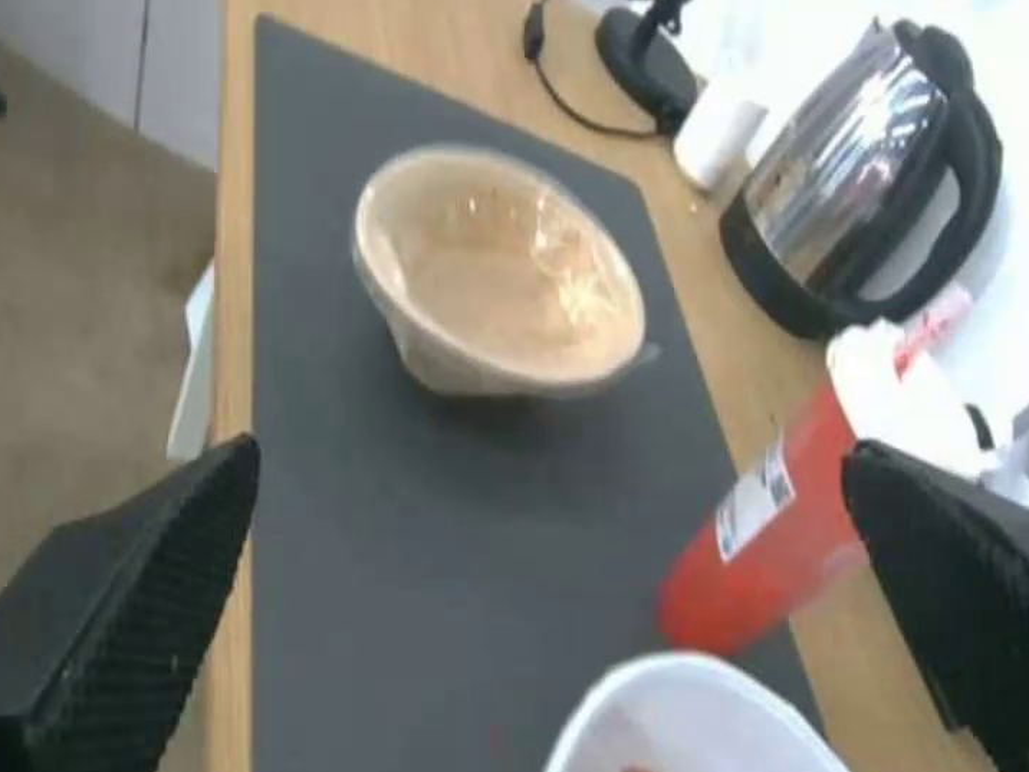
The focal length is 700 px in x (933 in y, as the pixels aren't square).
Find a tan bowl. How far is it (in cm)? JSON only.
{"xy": [502, 289], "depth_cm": 50.3}
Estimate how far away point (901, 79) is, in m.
0.64
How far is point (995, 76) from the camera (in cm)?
68.6
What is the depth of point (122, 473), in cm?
119.4
